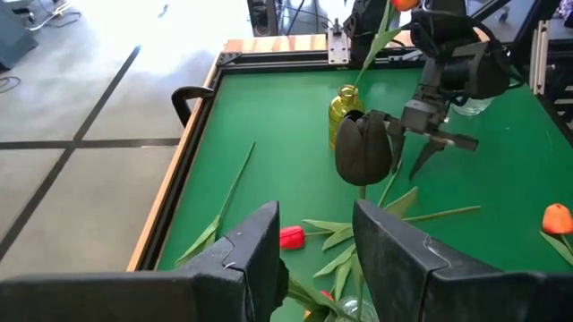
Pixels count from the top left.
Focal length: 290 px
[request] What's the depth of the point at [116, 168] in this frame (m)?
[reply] About 1.74 metres.
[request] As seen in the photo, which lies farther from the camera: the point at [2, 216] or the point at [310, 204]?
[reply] The point at [2, 216].
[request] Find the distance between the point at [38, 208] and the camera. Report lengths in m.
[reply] About 1.60 metres.
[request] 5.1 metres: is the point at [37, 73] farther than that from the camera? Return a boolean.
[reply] False
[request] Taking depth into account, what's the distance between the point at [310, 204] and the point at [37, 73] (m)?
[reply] About 3.17 metres.
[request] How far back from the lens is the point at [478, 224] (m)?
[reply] About 0.45 metres.
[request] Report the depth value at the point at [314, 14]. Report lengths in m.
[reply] About 2.48 metres.
